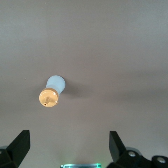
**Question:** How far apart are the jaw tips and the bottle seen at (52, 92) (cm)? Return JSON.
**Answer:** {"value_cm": 22.0}

